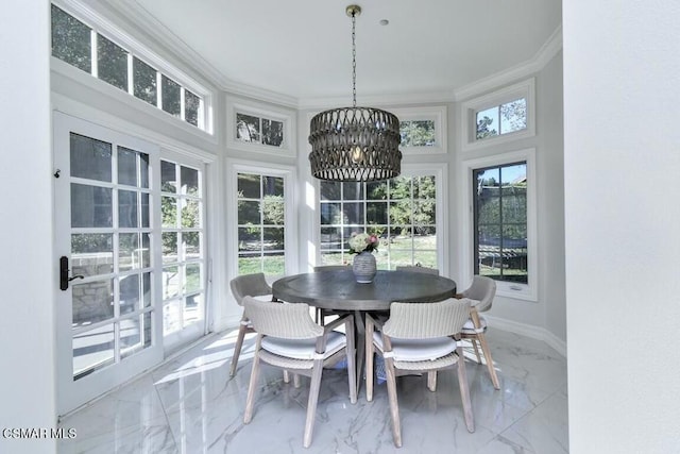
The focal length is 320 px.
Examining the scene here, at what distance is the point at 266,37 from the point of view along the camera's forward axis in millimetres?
2982

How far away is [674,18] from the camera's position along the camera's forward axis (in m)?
0.47

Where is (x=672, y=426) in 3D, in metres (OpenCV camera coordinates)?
(0.49, 0.30, 0.48)

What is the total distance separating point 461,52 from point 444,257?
2.37 metres

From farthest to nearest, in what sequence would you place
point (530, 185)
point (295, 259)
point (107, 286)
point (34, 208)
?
point (295, 259) → point (530, 185) → point (107, 286) → point (34, 208)

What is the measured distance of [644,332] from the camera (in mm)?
517

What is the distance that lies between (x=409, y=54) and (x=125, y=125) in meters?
2.69

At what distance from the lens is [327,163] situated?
8.24ft

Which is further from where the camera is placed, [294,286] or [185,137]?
[185,137]

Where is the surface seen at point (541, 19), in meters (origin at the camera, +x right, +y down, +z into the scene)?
(1.72, -1.77, 2.75)

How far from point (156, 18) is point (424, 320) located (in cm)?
318

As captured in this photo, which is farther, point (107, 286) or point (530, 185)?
point (530, 185)

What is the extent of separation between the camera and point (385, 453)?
1.71 meters

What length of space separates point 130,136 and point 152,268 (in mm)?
1110

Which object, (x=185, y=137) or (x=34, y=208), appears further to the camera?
(x=185, y=137)

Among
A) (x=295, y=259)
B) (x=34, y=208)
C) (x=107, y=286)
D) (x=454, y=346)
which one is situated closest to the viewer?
(x=34, y=208)

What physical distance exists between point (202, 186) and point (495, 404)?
3.42m

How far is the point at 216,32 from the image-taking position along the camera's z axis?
290 cm

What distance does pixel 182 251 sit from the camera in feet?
10.9

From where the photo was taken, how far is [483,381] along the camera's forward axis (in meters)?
2.49

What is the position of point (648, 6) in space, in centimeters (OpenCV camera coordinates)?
(48, -34, 50)

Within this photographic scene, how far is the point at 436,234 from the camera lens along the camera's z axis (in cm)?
426

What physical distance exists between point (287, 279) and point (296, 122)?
243 centimetres
